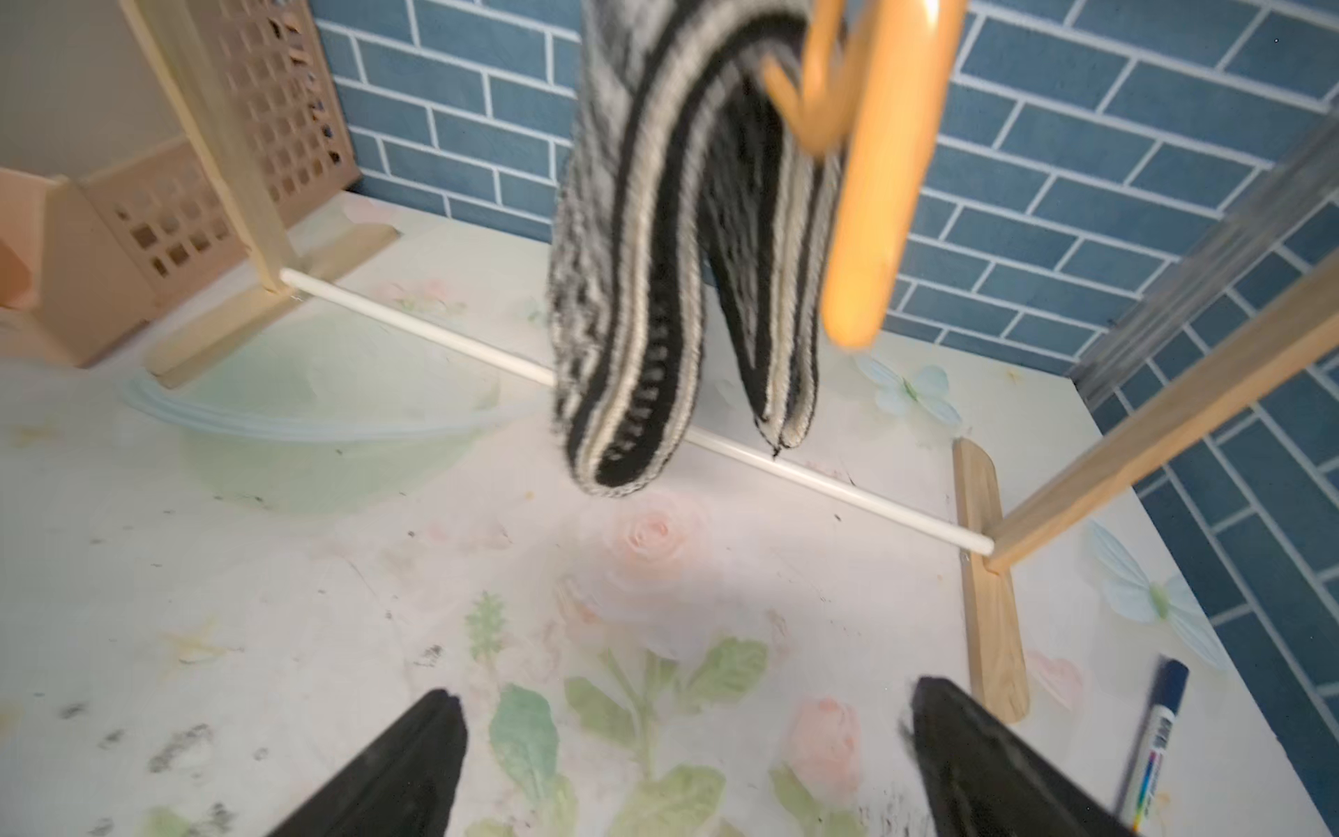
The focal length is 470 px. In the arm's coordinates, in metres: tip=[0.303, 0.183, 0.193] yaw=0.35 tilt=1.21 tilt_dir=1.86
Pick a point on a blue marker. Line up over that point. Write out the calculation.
Blue marker: at (1174, 672)
Where the gripper would land: (622, 817)
Error right in the image: about 0.381 m
Error up in the image: about 0.084 m
Image right, in the arm's axes = (cos(yaw), sin(yaw)) = (cos(0.35), sin(0.35)) = (0.939, 0.343)
Image up, in the arm's axes = (-sin(yaw), cos(yaw)) = (-0.343, 0.939)
Move = error right * image right + error up * image up = 0.381 * (0.939, 0.343) + 0.084 * (-0.343, 0.939) = (0.329, 0.210) m
Goal = tip + move = (0.303, 0.183) + (0.329, 0.210) = (0.632, 0.393) m
Length of the move = sqrt(0.329^2 + 0.210^2) = 0.390 m
Lined up already (within 0.02 m)? 0.390 >= 0.02, so no
